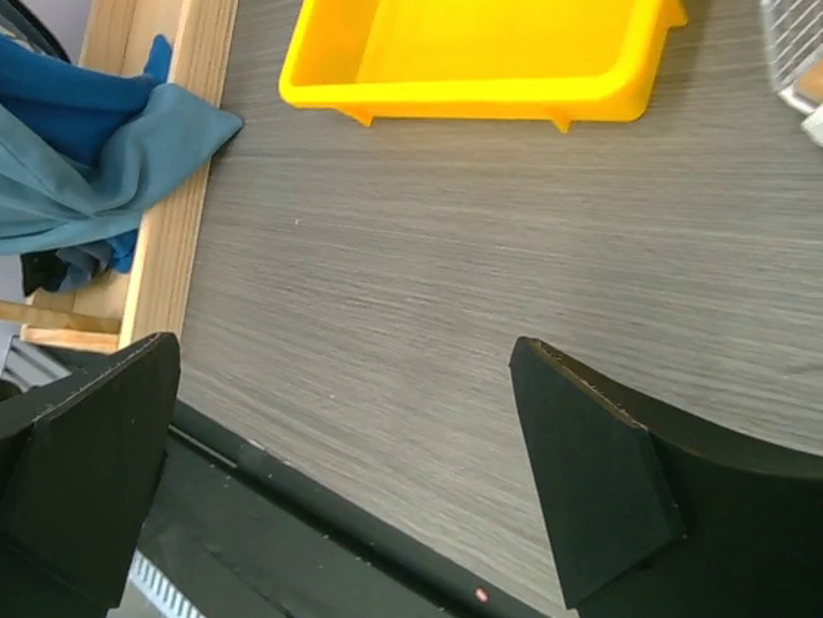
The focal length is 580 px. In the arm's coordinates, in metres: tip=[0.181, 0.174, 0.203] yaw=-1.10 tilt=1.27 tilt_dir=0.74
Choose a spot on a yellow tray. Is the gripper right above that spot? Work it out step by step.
Yellow tray: pixel (486, 21)
Going straight down, the gripper lands at: (596, 401)
Offset right in the picture ≈ -0.040 m
Offset up in the picture ≈ 0.248 m
Picture right, in the arm's axes = (cos(yaw), sin(yaw)) = (cos(-1.10), sin(-1.10)) = (0.454, -0.891)
Picture up, in the arm's axes = (-sin(yaw), cos(yaw)) = (0.891, 0.454)
Move = offset right * picture right + offset up * picture up = -0.040 * (0.454, -0.891) + 0.248 * (0.891, 0.454) = (0.203, 0.148) m
Target = tip + move = (0.181, 0.174) + (0.203, 0.148) = (0.384, 0.322) m
Distance to move = sqrt(0.203^2 + 0.148^2) = 0.251 m
Lined up (within 0.02 m)? 0.251 >= 0.02, so no
